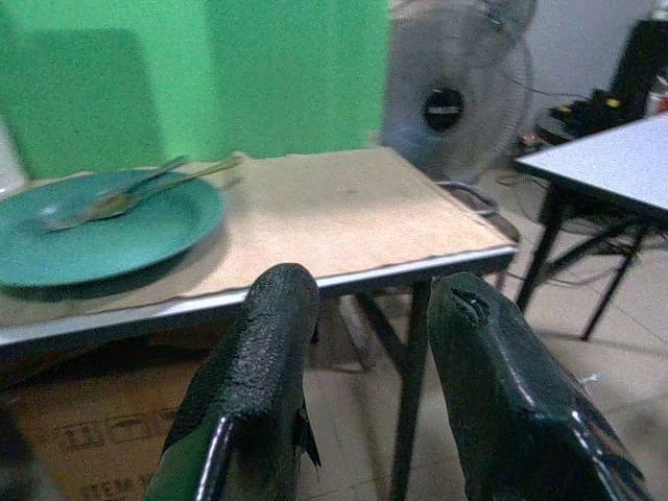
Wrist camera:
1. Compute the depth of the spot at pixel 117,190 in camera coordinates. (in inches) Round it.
About 19 inches.
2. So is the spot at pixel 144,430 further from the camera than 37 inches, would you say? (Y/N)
N.
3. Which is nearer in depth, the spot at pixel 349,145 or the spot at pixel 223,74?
The spot at pixel 223,74.
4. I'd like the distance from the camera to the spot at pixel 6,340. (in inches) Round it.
About 12 inches.
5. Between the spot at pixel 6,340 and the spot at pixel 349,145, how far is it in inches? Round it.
About 19 inches.
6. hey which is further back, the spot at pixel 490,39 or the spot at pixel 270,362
The spot at pixel 490,39.
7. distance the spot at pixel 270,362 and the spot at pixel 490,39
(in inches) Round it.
About 40 inches.
